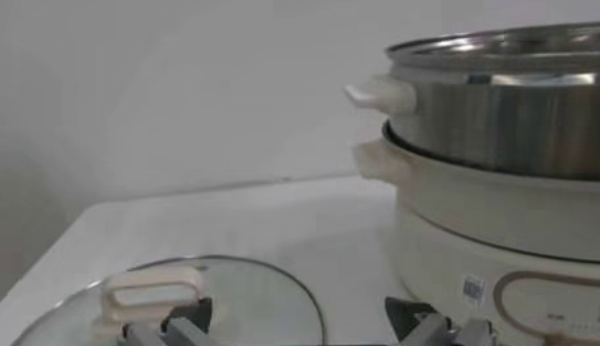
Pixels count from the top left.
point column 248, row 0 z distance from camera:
25 inches
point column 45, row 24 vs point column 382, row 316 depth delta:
10 inches
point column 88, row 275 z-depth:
19 inches
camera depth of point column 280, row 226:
23 inches
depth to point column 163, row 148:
28 inches
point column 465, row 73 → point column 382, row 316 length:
8 inches
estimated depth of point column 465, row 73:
12 inches
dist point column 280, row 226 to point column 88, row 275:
10 inches
